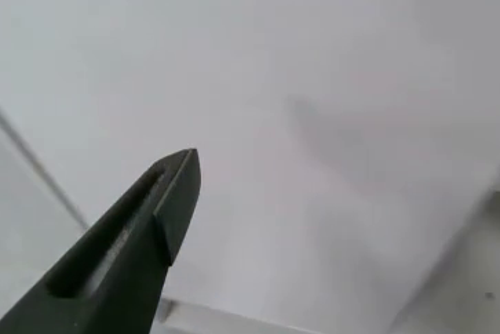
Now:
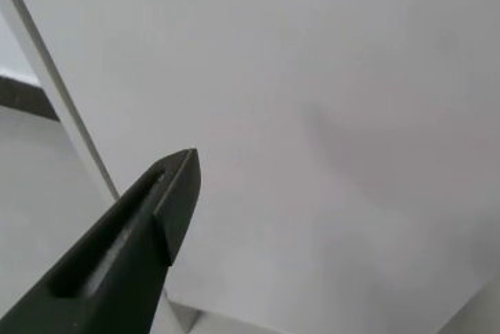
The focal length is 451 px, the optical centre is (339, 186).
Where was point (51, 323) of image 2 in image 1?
on the gripper
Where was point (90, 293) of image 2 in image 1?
on the gripper
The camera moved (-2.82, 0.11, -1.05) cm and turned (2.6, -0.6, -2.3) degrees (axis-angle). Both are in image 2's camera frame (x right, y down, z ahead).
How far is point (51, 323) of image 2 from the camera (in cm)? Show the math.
Same point in image 1: it moves with the camera, so can't triangulate
Depth ≈ 6.7 cm
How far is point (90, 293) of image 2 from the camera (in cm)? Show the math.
Same point in image 1: it moves with the camera, so can't triangulate
Depth ≈ 7.5 cm
